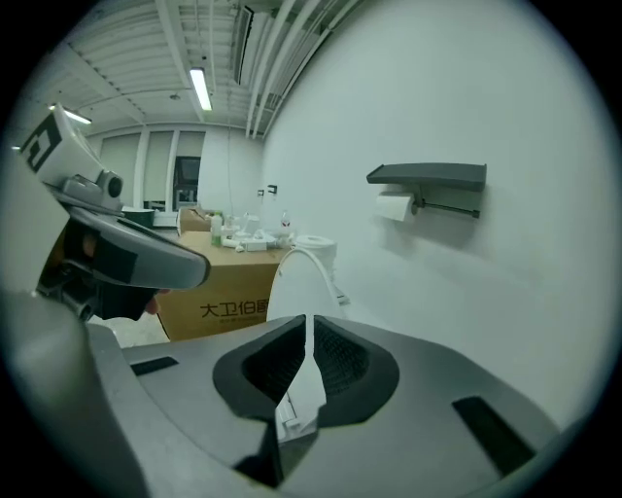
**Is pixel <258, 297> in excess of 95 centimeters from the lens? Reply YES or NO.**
NO

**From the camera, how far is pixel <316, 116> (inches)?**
Looks like 30.9 inches.

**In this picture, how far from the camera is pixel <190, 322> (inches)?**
Looks like 20.3 inches.

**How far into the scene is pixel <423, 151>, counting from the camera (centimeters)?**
Depth: 28.1 centimeters.

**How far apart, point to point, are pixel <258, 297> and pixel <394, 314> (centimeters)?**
I'd say 55.8 centimeters.

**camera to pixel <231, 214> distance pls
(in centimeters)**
Its depth is about 328.0 centimeters.

